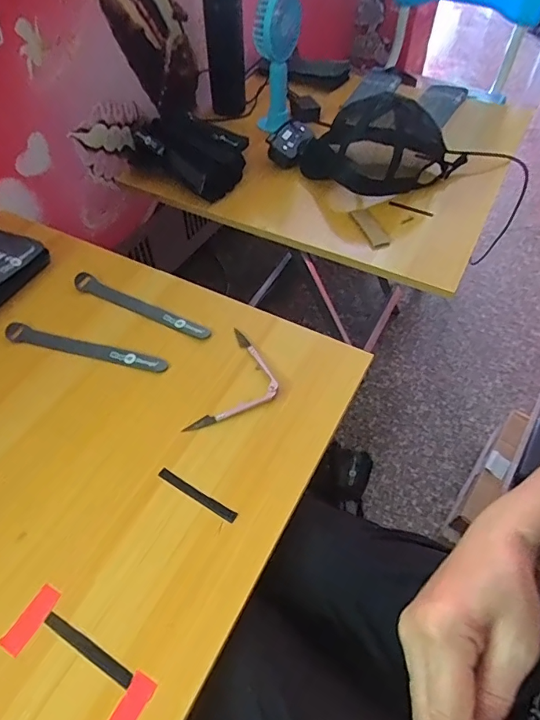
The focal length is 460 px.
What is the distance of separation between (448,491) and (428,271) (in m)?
0.495

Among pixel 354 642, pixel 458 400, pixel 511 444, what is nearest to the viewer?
pixel 354 642

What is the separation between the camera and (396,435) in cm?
110.6

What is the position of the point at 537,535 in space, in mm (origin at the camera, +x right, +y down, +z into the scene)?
(172, 112, 296)

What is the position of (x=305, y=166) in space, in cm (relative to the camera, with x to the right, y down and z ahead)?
(6.0, -33.3, 79.5)

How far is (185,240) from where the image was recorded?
53.02 inches

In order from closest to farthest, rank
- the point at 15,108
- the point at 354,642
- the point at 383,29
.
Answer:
the point at 354,642
the point at 15,108
the point at 383,29

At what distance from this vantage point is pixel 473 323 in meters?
1.341

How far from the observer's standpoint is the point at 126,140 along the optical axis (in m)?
0.846

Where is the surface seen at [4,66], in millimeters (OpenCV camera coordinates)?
(-355, -393, 618)

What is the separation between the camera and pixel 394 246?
1.001m

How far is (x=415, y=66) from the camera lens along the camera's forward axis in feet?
4.465

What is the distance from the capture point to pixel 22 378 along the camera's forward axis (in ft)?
1.672

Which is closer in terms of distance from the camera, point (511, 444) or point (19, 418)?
point (19, 418)

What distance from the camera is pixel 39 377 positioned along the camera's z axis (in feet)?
1.674

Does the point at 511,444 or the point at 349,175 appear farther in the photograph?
the point at 511,444

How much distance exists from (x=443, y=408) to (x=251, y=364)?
79.5 centimetres

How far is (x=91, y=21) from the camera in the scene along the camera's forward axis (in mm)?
688

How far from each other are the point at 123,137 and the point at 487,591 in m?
0.882

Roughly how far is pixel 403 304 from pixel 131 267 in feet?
3.114

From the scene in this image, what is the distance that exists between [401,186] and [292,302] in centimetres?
63.3

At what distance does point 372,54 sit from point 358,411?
1158 millimetres

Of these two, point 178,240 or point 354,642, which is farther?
point 178,240
